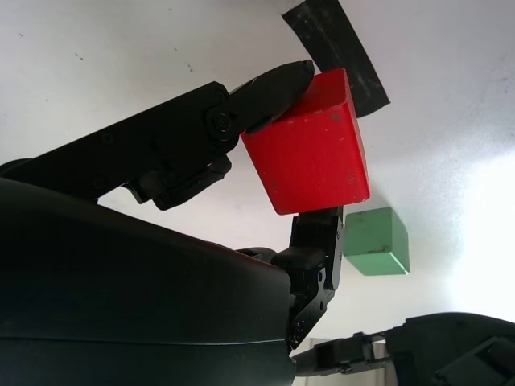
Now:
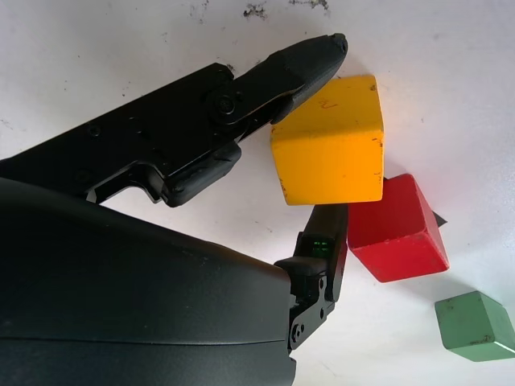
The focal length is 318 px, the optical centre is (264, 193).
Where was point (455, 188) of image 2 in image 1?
[413, 53]
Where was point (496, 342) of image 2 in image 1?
[391, 253]
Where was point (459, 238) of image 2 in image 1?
[395, 132]
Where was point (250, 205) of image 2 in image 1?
[172, 19]
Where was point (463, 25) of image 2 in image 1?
out of view
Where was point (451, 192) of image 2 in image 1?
[407, 59]
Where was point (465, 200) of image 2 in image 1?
[418, 76]
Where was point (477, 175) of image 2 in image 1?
[443, 39]
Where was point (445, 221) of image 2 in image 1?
[388, 103]
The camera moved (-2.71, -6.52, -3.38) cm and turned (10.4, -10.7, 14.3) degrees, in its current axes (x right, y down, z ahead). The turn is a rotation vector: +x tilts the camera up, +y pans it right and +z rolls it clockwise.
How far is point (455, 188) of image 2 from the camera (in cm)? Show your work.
Match in image 1: (413, 53)
Lens distortion: small
Without the rotation = (413, 53) rotated by (-10.4, 10.7, -14.3) degrees = (443, 67)
Shift in y = 67 - 188 = -121 px
Pixels from centre = 67 - 193 = -126 px
Depth = (focal length · move down - pixels from centre · move ahead) / shift = (318 · (-6.52) - (-126) · (-3.38)) / (-121) = (-2073.36 - 425.88) / (-121) = -2499.24 / (-121) = 20.7 cm
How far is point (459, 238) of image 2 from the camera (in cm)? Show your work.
Match in image 1: (395, 132)
Lens distortion: small
Without the rotation = (395, 132) rotated by (-10.4, 10.7, -14.3) degrees = (452, 147)
Shift in y = 147 - 238 = -91 px
Pixels from centre = 147 - 193 = -46 px
Depth = (focal length · move down - pixels from centre · move ahead) / shift = (318 · (-6.52) - (-46) · (-3.38)) / (-91) = (-2073.36 - 155.48) / (-91) = -2228.84 / (-91) = 24.5 cm
